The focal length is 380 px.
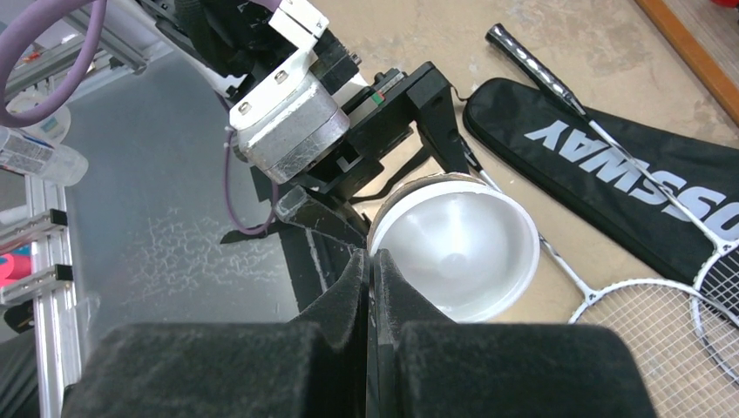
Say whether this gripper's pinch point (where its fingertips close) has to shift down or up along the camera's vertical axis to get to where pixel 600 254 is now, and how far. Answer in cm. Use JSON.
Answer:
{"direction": "down", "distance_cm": 3.6}

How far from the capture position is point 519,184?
0.53 meters

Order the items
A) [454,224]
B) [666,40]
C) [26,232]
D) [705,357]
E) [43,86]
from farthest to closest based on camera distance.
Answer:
[43,86] > [26,232] > [666,40] > [705,357] > [454,224]

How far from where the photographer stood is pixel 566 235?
0.51 metres

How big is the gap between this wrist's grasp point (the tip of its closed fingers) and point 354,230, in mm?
96

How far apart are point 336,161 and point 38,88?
3.059ft

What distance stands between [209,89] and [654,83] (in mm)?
715

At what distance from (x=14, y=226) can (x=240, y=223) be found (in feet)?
1.48

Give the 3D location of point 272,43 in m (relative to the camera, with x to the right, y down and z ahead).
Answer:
(-0.061, -0.100, 0.219)

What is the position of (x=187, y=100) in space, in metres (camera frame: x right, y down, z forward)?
(-0.349, -0.212, 0.696)

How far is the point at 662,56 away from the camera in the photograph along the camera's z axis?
0.53m

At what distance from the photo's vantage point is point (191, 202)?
644mm

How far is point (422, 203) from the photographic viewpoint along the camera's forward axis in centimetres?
14.5

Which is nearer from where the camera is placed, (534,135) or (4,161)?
(534,135)

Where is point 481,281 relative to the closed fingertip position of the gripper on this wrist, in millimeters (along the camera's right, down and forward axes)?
(45, 13, 8)

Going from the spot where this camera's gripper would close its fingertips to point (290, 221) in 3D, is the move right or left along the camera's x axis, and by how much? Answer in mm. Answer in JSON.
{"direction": "left", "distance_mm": 46}

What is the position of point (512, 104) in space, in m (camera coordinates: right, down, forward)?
(0.199, -0.162, 0.551)

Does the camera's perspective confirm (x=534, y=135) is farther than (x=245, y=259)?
No

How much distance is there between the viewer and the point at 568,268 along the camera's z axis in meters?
0.49

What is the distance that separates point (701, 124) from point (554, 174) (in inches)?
7.83

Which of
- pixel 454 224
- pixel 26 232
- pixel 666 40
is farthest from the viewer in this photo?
pixel 26 232

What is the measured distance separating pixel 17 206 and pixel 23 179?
2.21 inches

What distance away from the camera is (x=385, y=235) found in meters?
0.15

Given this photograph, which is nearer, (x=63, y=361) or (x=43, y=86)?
(x=63, y=361)

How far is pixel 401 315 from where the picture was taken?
81mm

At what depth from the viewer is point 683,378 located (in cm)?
43.9

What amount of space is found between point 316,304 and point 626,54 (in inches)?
25.02
